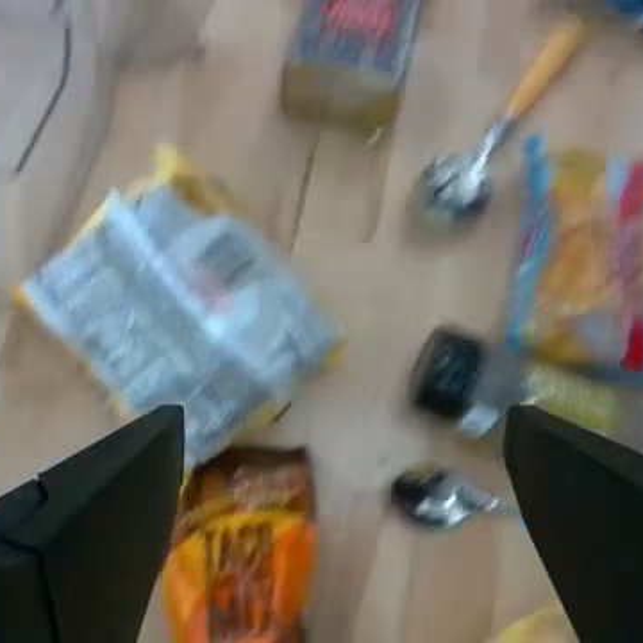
sideways + vertical offset from gripper axis to the orange taco packet at x=242, y=559
Give it in inches. Slide 1.4 inches to the left and 5.1 inches down.
In gripper-forward terms, how far away is the orange taco packet at x=242, y=559 from the tips? Give it in inches. 4.3 inches forward.
